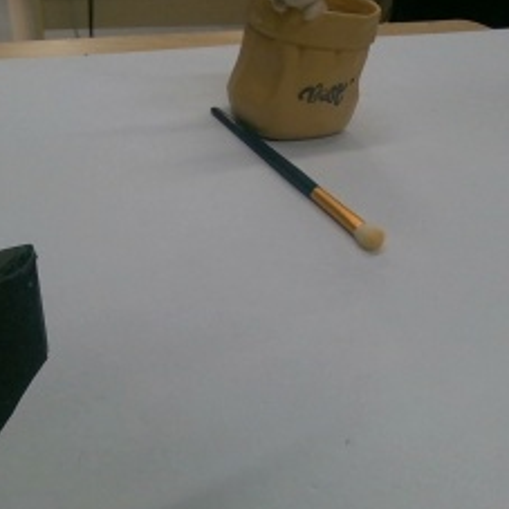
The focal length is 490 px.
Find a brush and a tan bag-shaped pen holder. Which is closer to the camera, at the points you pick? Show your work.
Brush: at (366, 234), depth ≈ 23.1 cm
Tan bag-shaped pen holder: at (301, 61), depth ≈ 27.3 cm
Comparison: 23.1 < 27.3
Closer: brush
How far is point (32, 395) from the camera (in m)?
0.155
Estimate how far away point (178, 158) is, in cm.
27.7
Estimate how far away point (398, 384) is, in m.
0.175
